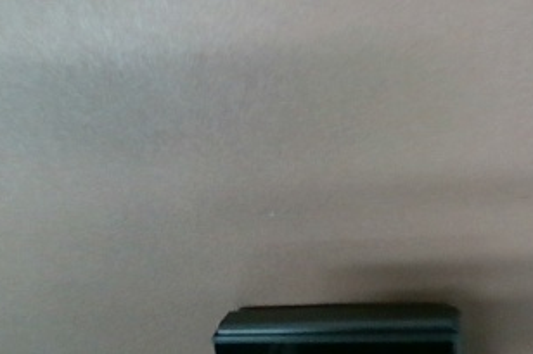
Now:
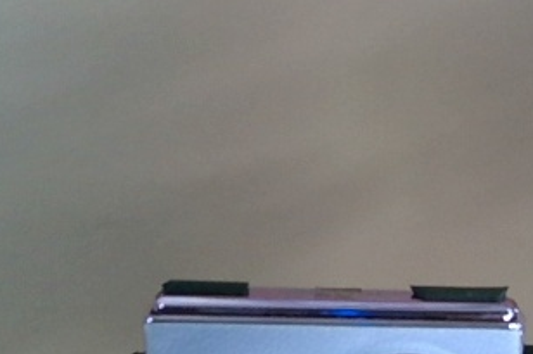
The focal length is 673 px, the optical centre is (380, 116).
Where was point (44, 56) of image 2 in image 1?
[363, 231]
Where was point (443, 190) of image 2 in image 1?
out of view
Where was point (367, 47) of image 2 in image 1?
out of view
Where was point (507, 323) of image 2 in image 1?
moved
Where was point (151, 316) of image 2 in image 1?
moved
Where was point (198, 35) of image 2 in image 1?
out of view
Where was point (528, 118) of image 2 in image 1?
out of view
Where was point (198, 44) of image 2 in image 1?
out of view
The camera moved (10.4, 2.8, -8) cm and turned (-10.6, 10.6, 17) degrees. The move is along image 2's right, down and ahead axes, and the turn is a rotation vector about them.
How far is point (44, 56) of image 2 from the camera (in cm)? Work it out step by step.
In image 1: (363, 231)
Lens distortion: small
Without the rotation = (363, 231) rotated by (10.6, -10.6, -17) degrees = (256, 126)
Parallax in x = 256 - 44 = 212 px
Pixels from centre = 256 - 380 = -124 px
Depth = (focal length * move right - pixels from centre * move ahead) / parallax = (673 * 10.4 - (-124) * (-8)) / 212 = (6999.2 - 992) / 212 = 6007.2 / 212 = 28.3 cm
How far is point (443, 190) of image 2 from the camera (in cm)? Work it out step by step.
In image 1: out of view, so can't triangulate
Depth by eye: about 32.0 cm
